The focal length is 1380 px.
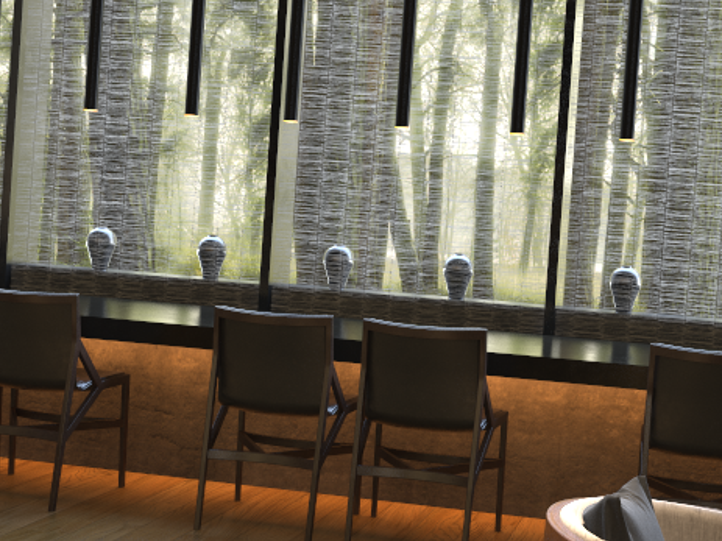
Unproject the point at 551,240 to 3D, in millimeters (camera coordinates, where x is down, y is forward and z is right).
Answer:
(-148, 6839, 949)

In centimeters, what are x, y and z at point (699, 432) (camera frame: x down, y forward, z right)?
(57, 479, 118)

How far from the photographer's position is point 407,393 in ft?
16.6

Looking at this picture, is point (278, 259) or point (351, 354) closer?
point (351, 354)

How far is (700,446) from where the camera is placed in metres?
4.80

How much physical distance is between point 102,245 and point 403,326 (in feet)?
10.1

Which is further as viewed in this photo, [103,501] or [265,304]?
[265,304]

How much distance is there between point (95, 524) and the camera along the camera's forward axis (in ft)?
16.9

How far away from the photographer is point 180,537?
5.02m

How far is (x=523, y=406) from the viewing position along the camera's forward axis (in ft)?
18.7

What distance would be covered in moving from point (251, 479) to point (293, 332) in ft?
3.74

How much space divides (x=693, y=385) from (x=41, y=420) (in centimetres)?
270

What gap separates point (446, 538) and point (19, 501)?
5.46ft

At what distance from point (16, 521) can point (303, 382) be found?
115 cm

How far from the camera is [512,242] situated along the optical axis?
19953 mm

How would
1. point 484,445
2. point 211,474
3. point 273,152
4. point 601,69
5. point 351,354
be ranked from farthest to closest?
point 601,69
point 273,152
point 211,474
point 351,354
point 484,445

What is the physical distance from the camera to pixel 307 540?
16.5 feet

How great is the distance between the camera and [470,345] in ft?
16.3

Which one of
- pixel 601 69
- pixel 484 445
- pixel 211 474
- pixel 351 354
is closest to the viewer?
pixel 484 445

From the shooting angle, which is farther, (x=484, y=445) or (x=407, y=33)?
(x=407, y=33)

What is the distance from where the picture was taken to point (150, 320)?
19.0 ft

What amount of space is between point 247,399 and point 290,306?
205 centimetres

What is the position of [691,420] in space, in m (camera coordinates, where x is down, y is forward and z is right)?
(0.52, 4.79, 1.16)
